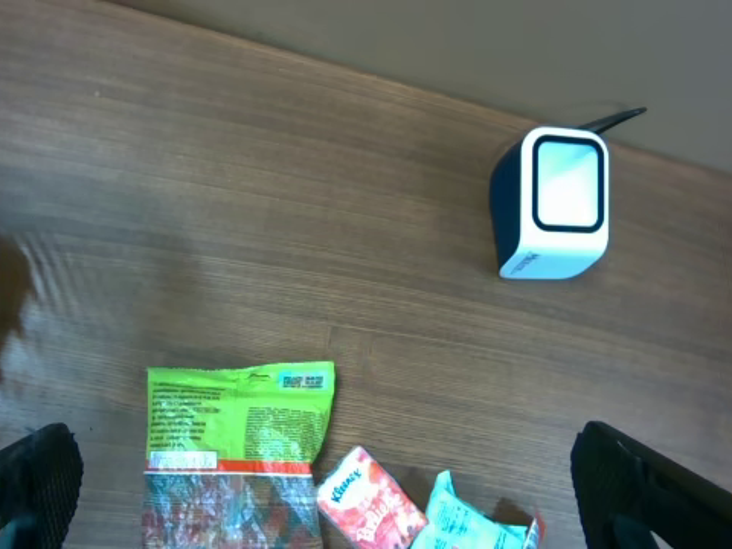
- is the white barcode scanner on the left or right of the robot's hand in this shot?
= right
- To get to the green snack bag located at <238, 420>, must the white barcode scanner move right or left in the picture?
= left
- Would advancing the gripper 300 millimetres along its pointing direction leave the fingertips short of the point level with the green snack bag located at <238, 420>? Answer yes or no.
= no
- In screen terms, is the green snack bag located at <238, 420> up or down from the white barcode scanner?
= down
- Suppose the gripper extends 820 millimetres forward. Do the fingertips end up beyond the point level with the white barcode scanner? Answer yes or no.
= yes
